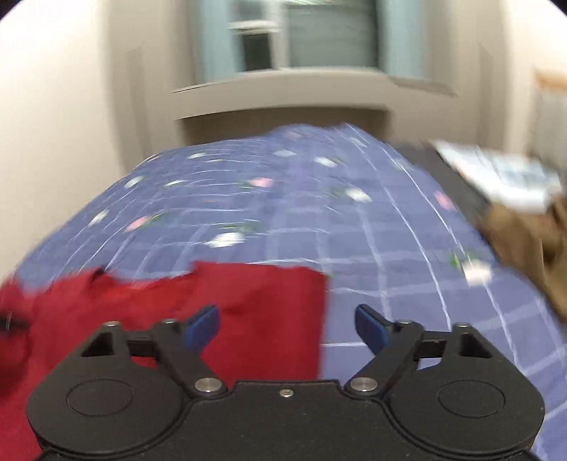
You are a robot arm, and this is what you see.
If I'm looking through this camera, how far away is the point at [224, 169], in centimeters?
About 72.5 cm

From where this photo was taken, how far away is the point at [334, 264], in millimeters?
About 311 mm

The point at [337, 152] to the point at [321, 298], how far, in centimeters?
About 60.1 cm

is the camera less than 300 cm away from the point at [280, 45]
Yes

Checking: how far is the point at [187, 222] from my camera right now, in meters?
About 0.458 m

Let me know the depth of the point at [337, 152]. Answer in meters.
About 0.751 m

